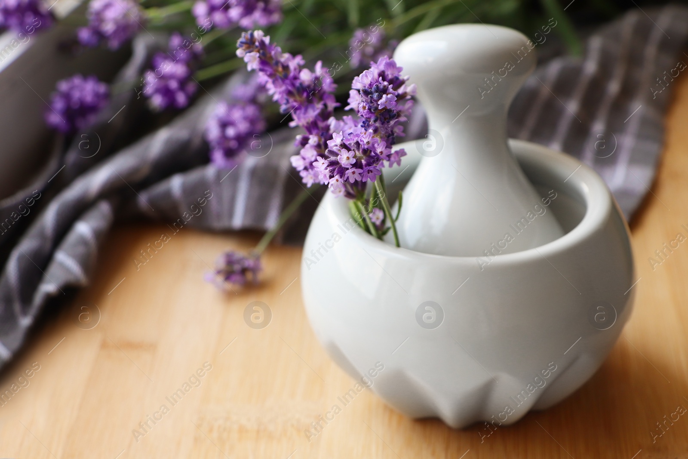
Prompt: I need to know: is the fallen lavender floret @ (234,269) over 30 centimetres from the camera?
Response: yep

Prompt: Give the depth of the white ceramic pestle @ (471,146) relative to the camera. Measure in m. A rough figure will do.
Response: around 0.31 metres

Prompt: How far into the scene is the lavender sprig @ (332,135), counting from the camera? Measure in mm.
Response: around 287 millimetres

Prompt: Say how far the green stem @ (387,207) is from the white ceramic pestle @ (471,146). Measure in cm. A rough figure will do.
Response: around 4 centimetres

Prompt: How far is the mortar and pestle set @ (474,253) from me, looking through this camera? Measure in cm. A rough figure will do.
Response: around 30 centimetres

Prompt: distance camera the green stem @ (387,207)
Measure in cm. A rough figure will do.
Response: around 29 centimetres

